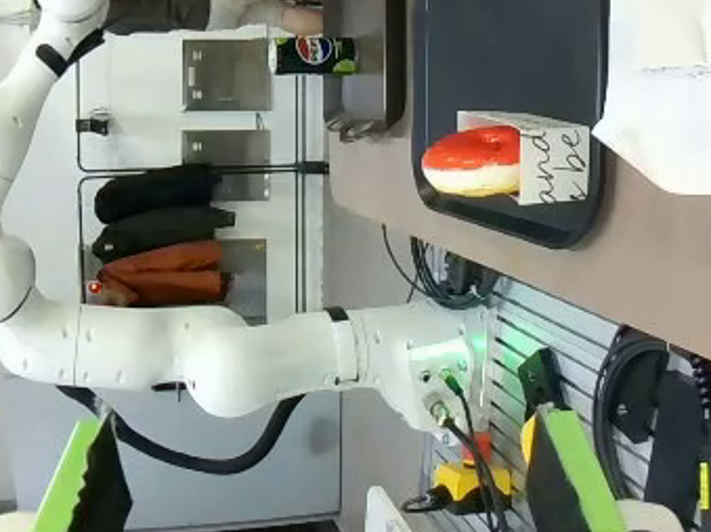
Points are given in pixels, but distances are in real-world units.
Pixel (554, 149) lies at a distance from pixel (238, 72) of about 3.715 m.
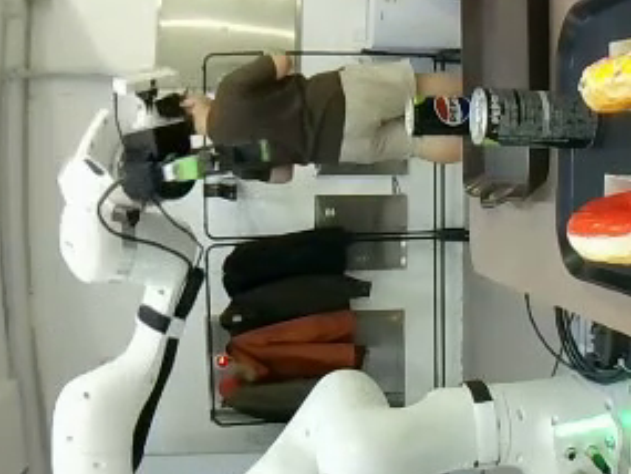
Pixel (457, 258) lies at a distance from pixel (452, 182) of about 0.412 m.
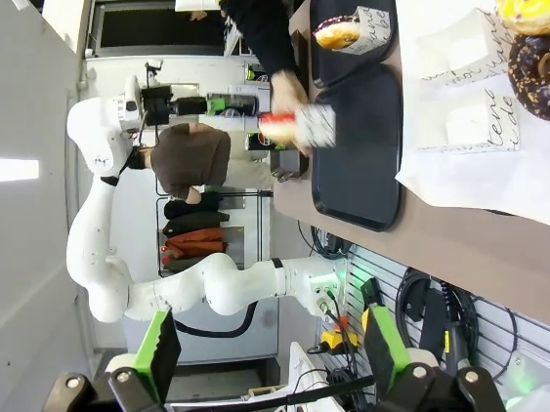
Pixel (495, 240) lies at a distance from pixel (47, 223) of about 3.502 m.
